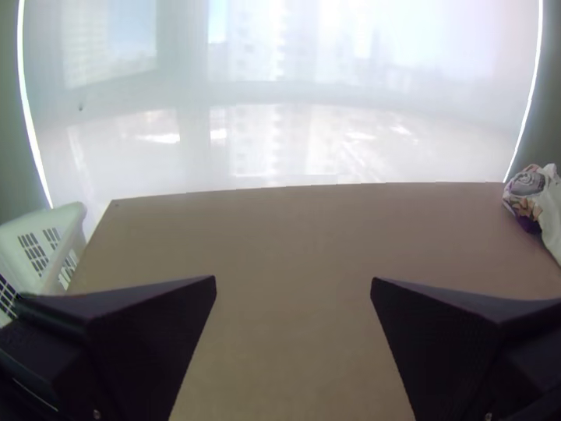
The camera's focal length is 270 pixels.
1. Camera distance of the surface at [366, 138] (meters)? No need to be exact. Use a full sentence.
Looking through the camera, the surface at [366, 138] is about 0.78 m away.
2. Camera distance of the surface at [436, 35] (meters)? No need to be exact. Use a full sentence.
Looking through the camera, the surface at [436, 35] is about 0.60 m away.
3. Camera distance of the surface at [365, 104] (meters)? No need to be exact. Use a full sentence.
Looking through the camera, the surface at [365, 104] is about 0.72 m away.
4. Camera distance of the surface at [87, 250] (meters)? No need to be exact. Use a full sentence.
Looking through the camera, the surface at [87, 250] is about 0.39 m away.
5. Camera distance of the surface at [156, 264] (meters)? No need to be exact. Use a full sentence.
Looking through the camera, the surface at [156, 264] is about 0.38 m away.
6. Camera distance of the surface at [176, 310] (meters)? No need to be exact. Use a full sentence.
Looking through the camera, the surface at [176, 310] is about 0.08 m away.
